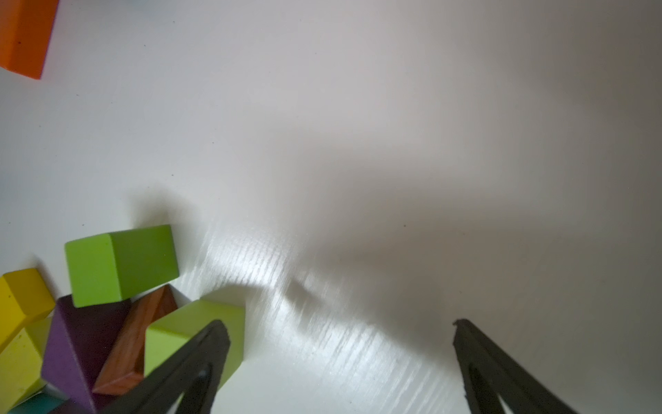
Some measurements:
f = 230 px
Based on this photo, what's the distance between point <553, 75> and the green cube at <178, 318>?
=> 19.4 cm
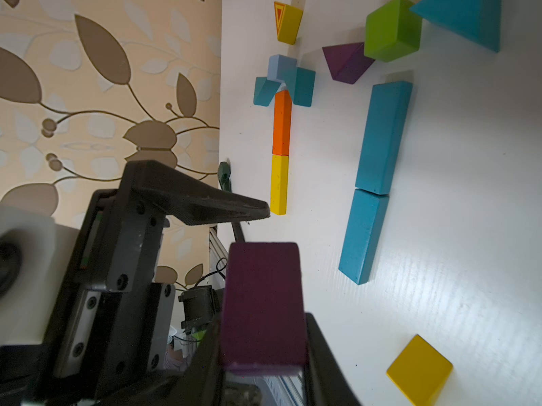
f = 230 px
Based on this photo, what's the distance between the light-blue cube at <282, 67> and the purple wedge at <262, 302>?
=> 30.2 cm
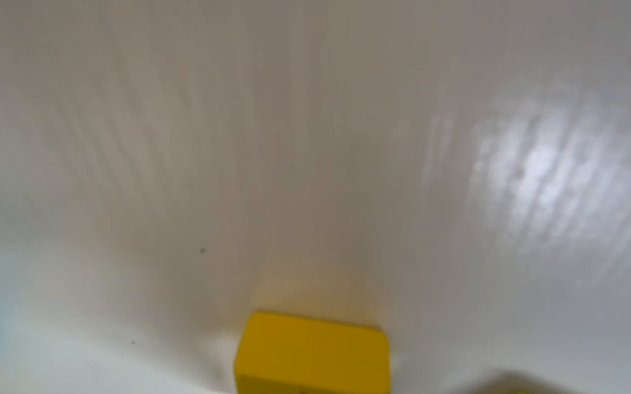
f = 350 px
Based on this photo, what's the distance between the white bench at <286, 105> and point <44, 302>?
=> 8.2 cm
